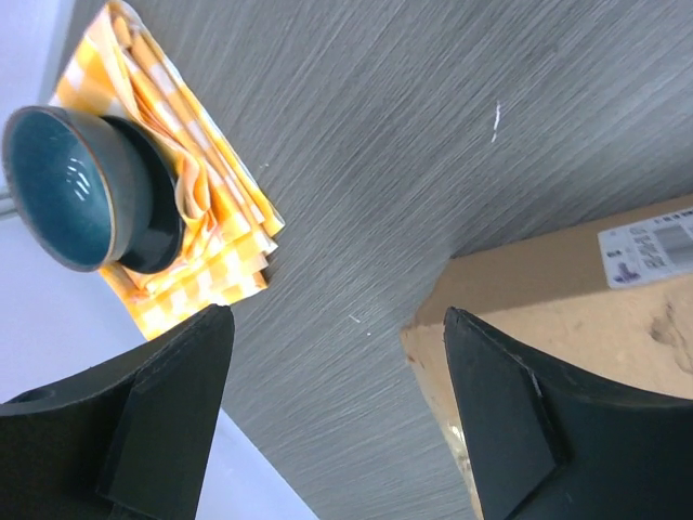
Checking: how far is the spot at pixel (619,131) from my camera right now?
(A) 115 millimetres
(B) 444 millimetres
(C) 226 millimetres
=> (C)
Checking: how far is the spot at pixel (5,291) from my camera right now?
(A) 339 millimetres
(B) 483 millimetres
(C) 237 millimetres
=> (B)
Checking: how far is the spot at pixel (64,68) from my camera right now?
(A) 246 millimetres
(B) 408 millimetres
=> (B)
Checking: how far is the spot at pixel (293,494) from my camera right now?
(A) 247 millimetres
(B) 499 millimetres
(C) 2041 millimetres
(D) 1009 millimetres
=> (B)
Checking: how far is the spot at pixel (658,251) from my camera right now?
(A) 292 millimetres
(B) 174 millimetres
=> (B)
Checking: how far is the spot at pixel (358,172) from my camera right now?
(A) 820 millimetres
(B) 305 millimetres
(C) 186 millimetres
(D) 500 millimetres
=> (B)
